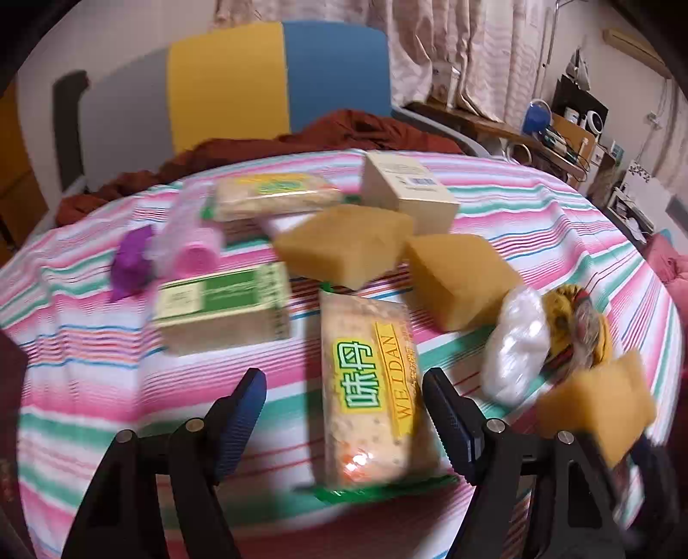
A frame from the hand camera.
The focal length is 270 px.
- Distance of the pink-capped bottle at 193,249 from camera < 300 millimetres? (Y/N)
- Y
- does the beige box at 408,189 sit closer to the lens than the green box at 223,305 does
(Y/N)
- N
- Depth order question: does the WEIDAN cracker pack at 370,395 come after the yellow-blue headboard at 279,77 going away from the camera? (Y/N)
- N
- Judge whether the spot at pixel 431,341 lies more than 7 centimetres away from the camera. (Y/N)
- Y
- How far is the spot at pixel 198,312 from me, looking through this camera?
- I'd estimate 11.4 centimetres.
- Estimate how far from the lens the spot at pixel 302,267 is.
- That's 14.6 centimetres.
